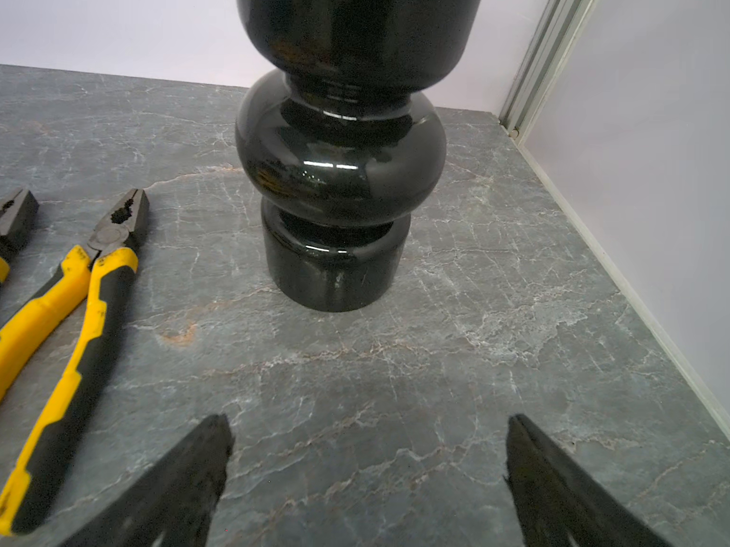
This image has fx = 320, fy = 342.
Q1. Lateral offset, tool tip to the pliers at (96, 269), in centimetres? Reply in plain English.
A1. 14.9 centimetres to the left, more or less.

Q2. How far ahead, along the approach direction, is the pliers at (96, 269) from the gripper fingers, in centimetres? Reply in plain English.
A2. About 9.1 centimetres, forward only.

